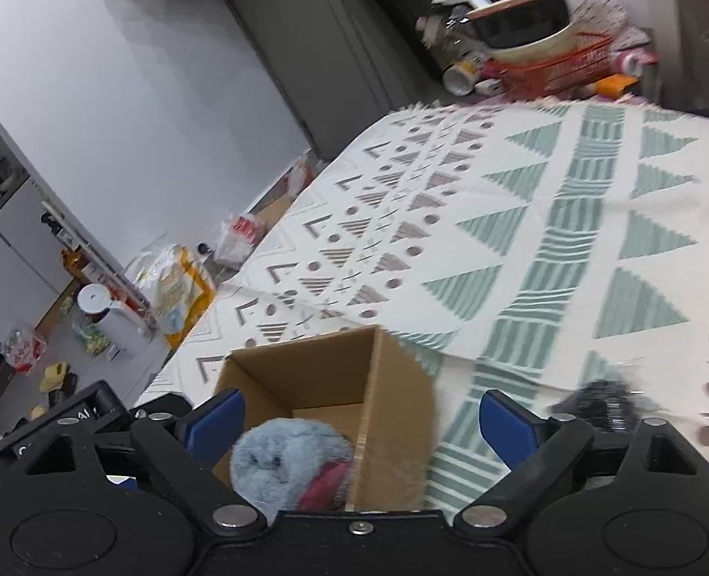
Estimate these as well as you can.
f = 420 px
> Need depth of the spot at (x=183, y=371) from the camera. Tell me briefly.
Measured from the camera, the spot at (x=183, y=371) is 0.507 meters away.
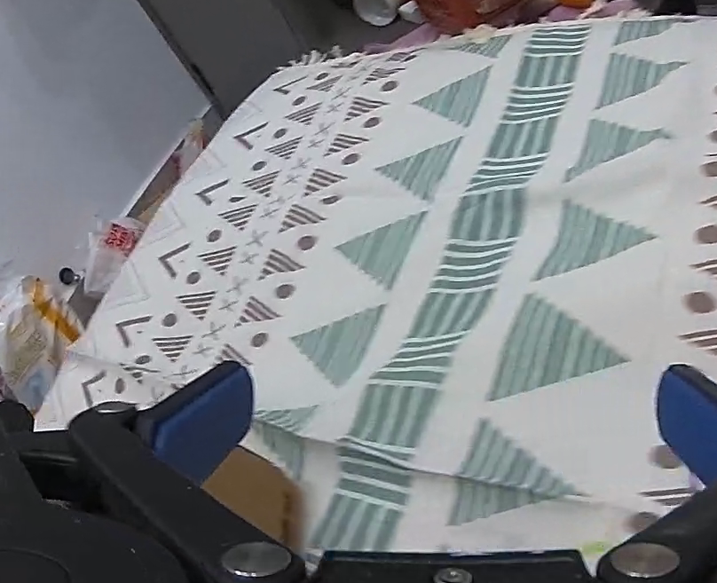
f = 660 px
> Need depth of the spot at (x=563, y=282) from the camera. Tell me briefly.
Measured from the camera, the spot at (x=563, y=282) is 0.388 meters away.
